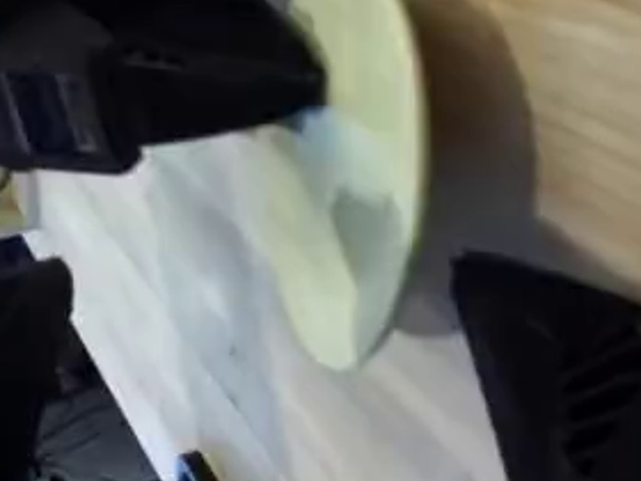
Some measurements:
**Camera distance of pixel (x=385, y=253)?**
202 mm

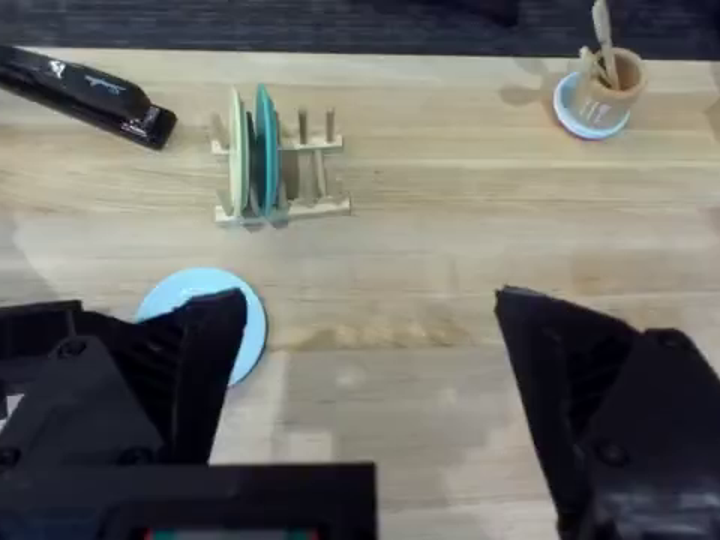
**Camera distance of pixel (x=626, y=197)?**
567 mm

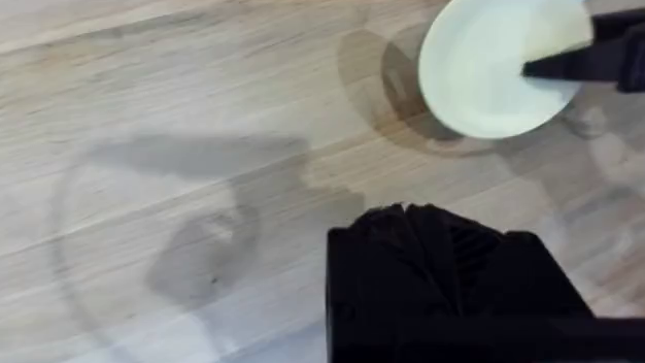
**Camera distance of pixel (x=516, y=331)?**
107 mm

